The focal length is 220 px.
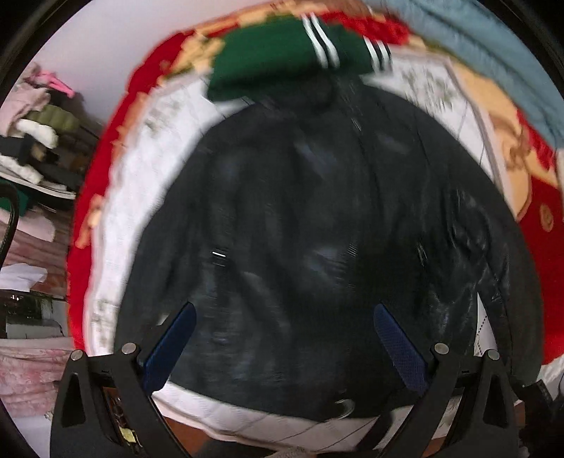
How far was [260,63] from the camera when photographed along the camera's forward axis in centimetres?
28.4

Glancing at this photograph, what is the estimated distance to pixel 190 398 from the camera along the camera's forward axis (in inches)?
9.55

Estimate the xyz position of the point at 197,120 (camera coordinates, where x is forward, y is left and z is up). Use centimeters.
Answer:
(38.5, 18.3, 25.6)

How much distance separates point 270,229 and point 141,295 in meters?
0.24

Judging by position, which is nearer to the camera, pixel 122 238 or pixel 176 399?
pixel 176 399

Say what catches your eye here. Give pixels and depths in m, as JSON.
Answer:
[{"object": "white quilted cover", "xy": [134, 197], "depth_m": 0.393}]

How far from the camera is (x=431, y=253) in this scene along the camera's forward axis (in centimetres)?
19.8

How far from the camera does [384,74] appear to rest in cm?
28.6

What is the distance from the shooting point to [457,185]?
0.20 metres

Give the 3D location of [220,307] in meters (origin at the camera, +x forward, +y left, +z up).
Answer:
(0.253, 0.078, -0.084)

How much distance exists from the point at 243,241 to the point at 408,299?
0.672 feet

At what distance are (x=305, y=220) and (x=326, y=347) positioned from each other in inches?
5.76

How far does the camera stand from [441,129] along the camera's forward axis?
0.766 ft

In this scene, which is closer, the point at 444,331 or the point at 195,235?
the point at 444,331

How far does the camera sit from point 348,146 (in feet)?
0.84

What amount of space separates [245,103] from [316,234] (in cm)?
29.2

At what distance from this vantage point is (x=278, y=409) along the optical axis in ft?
0.67

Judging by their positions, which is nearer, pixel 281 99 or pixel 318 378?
pixel 318 378
